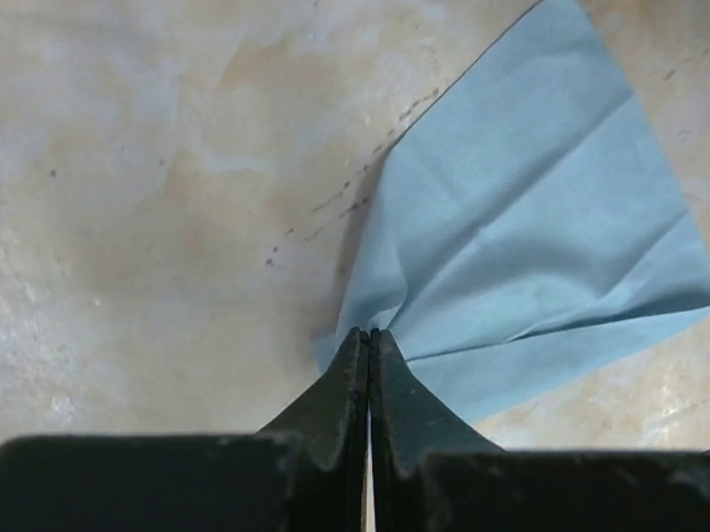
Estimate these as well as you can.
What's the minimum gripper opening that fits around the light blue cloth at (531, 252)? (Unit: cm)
Approx. 11.2 centimetres
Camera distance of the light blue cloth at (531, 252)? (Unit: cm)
Approx. 17.0 centimetres
